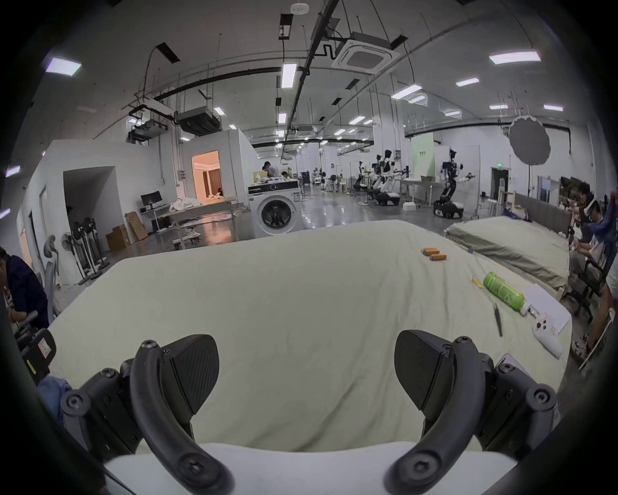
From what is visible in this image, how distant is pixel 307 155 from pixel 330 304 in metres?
8.00

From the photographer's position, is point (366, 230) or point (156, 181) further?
point (156, 181)

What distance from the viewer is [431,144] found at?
3.74m

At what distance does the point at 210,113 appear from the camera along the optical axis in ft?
14.01

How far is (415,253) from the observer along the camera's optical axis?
2.114 feet

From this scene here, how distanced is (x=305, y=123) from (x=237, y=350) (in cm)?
932.6

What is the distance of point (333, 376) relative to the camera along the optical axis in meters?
0.26

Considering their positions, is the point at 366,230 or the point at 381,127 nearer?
the point at 366,230

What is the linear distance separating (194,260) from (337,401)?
83.0 cm

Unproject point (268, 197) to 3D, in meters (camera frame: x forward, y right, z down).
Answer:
(1.987, -0.459, -0.569)

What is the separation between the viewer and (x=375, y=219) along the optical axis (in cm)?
346.8

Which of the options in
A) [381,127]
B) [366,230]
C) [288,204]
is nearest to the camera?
[366,230]

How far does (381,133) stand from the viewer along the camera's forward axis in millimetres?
5734

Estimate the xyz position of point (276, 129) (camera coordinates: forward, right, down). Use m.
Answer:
(7.088, -1.459, -5.362)

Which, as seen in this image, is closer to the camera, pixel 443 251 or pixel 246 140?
pixel 443 251

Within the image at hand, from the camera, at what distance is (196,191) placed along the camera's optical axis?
5.96 m

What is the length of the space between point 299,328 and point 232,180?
6983 mm

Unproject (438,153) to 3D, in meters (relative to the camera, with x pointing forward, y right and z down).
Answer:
(3.800, 3.581, -2.606)

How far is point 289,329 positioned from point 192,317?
27.2cm

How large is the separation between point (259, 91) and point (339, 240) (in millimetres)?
8585

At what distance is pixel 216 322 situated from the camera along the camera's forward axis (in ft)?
1.29

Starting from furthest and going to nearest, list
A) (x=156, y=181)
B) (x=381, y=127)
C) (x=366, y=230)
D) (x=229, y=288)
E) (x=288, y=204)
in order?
(x=381, y=127)
(x=156, y=181)
(x=288, y=204)
(x=366, y=230)
(x=229, y=288)

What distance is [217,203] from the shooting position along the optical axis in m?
1.86
